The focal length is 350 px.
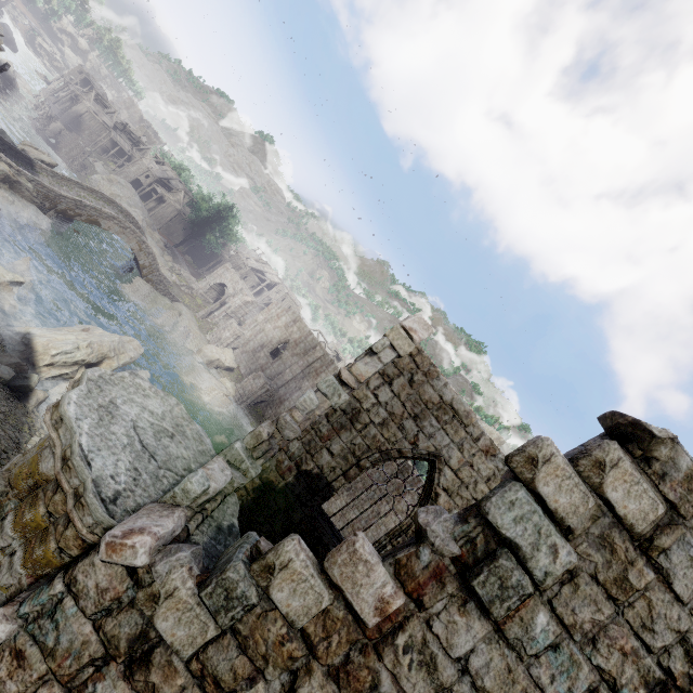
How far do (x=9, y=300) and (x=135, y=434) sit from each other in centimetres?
1959

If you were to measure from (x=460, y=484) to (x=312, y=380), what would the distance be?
30.6 meters

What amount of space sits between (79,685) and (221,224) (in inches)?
2641

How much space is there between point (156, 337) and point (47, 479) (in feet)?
110

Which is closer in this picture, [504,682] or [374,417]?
[504,682]

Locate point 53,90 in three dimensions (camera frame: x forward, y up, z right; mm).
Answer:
(74562, 55106, -63029)

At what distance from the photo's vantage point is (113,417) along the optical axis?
372cm

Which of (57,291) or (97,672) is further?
(57,291)

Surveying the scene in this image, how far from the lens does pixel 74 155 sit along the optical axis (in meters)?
59.2

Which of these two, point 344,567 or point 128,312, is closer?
point 344,567

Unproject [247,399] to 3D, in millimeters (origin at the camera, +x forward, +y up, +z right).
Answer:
(36312, -5504, -10383)

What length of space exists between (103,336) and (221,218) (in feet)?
159

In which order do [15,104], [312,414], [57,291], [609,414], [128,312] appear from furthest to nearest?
[15,104] > [128,312] > [57,291] > [312,414] > [609,414]

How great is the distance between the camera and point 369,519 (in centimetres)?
3008

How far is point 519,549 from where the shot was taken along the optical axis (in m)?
2.62

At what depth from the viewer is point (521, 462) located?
8.77ft

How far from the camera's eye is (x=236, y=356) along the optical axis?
42.8 metres

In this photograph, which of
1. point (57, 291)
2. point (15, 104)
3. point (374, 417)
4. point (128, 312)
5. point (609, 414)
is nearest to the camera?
point (609, 414)

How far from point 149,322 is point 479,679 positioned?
38084 mm

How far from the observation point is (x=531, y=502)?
264 cm

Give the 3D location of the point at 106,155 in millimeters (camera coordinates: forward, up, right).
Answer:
(77062, 42505, -53342)

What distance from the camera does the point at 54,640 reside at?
264 cm

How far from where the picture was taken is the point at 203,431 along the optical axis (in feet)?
17.3
